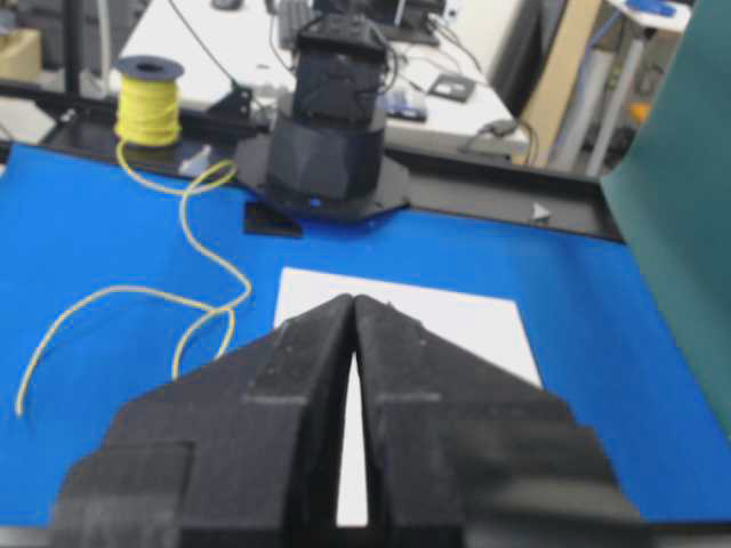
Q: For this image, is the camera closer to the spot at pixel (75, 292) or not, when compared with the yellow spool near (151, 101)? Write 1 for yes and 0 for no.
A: 1
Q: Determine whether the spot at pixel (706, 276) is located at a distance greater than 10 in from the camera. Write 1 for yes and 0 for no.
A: 1
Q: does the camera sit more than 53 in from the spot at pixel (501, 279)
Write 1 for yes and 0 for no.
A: 0
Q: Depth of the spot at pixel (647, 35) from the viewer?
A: approximately 105.8 in
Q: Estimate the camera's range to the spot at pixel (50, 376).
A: approximately 21.0 in
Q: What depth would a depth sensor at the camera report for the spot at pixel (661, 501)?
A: approximately 20.5 in
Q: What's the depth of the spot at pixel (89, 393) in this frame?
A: approximately 20.7 in
